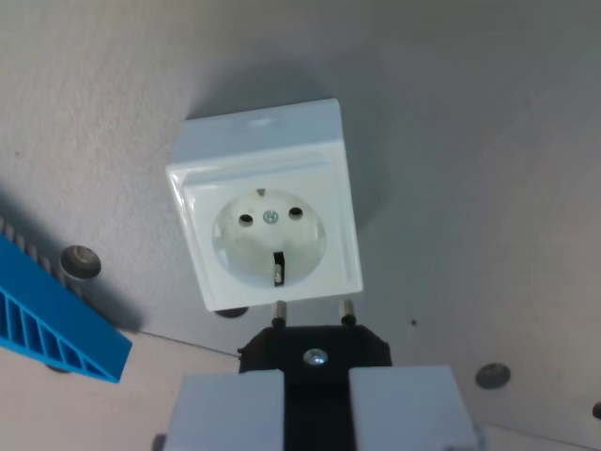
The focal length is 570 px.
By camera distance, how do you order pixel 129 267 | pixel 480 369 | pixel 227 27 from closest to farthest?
pixel 227 27 → pixel 129 267 → pixel 480 369

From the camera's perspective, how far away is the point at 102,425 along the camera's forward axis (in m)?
0.310

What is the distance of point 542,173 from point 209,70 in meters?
0.140

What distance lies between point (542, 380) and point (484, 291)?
0.066m

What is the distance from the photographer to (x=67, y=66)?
0.716 feet

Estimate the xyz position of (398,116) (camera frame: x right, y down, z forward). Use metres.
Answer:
(0.040, -0.046, 0.228)

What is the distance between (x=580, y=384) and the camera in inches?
11.68

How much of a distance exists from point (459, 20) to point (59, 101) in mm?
152

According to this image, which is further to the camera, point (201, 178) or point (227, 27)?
point (227, 27)

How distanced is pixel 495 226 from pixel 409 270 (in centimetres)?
4.1

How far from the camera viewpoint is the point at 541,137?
23.2cm

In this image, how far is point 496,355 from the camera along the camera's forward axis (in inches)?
11.30

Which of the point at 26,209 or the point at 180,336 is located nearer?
the point at 26,209

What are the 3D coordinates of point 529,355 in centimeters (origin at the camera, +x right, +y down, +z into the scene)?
(11.4, 5.9, 28.7)

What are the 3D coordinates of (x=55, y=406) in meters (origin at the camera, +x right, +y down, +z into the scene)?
(-0.125, 0.088, 0.303)

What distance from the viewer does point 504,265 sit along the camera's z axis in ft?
0.858

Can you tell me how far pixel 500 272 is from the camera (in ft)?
0.863

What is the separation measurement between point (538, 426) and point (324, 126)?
0.214 meters

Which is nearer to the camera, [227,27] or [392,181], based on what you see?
[227,27]

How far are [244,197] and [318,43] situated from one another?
63 mm

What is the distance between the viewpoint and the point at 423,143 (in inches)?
9.17

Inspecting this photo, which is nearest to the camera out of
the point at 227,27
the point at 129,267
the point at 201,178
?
the point at 201,178

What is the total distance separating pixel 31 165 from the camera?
238 mm
